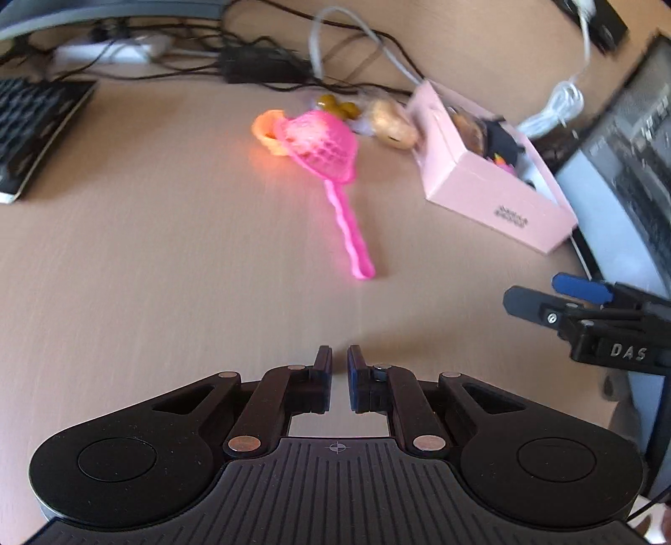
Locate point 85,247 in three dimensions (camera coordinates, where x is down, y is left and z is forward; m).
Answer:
(-0.018, 0.154, 0.143)

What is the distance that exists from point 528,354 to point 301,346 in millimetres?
202

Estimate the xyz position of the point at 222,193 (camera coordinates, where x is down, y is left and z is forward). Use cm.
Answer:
(-5.8, 8.1, 20.2)

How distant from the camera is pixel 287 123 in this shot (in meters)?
0.214

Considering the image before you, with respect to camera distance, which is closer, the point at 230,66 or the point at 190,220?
the point at 190,220

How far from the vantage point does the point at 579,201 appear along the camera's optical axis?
0.363m

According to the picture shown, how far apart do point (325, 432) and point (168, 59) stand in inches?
16.76

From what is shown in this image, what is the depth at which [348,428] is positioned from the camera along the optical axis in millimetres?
152

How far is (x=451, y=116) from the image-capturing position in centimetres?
29.5

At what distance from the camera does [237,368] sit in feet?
0.487

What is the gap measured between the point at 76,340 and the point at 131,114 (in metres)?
0.210

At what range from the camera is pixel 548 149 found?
0.426 metres

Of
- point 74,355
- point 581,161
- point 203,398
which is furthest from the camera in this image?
point 581,161

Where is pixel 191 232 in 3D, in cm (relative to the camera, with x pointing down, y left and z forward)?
(-2.8, 9.2, 17.8)

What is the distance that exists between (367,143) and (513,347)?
0.798 feet

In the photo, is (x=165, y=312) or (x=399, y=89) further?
(x=399, y=89)

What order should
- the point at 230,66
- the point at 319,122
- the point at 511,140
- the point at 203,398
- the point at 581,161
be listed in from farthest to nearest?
the point at 581,161, the point at 511,140, the point at 230,66, the point at 319,122, the point at 203,398

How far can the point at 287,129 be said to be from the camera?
21.1cm

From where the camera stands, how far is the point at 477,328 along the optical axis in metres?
0.226

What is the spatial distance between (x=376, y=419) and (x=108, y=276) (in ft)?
0.561

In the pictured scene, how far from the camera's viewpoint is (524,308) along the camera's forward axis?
17.2 centimetres

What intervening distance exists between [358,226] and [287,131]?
0.296 ft

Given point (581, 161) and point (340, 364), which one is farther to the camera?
point (581, 161)
